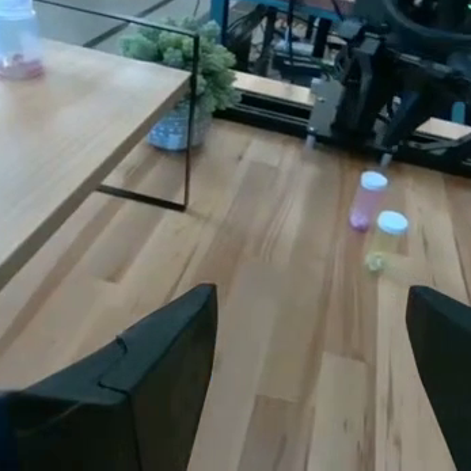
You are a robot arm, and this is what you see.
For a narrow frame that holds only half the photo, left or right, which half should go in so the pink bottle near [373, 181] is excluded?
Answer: left
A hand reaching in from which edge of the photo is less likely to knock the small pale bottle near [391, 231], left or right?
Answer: left
